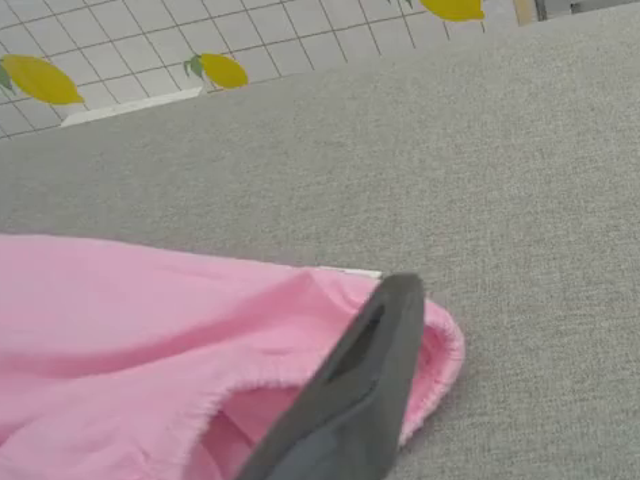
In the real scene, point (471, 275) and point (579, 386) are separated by 2.4 inches, point to point.
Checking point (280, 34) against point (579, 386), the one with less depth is point (579, 386).
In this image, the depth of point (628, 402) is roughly 6.7 inches.
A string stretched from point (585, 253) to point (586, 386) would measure 2.1 inches.
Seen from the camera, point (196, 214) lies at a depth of 12.3 inches.
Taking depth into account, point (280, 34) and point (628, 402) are 29.4 inches apart.
